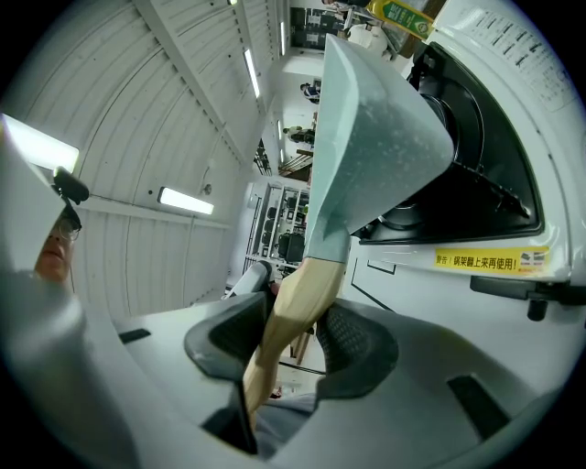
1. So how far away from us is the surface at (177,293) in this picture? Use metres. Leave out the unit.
2.074
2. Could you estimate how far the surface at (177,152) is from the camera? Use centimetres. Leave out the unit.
154.7
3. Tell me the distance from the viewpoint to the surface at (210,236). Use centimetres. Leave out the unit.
306.0
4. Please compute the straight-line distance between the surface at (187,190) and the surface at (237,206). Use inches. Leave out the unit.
73.4
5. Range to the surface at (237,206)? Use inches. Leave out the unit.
152.5
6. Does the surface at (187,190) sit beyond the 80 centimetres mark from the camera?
Yes
